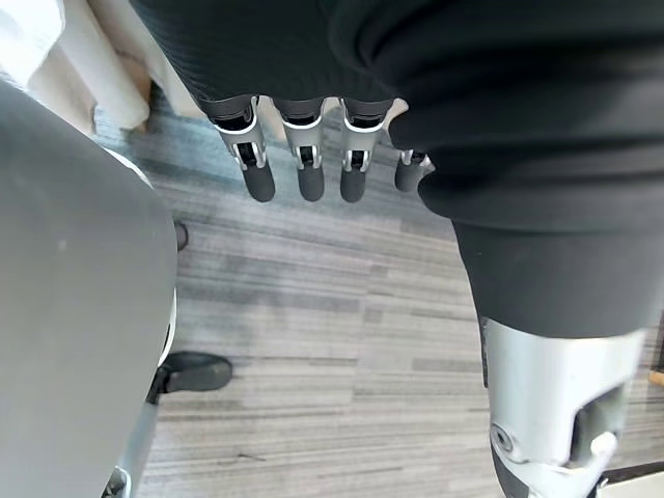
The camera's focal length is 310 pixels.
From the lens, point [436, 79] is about 55 mm away.
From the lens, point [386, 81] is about 64 mm away.
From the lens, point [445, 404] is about 742 mm away.
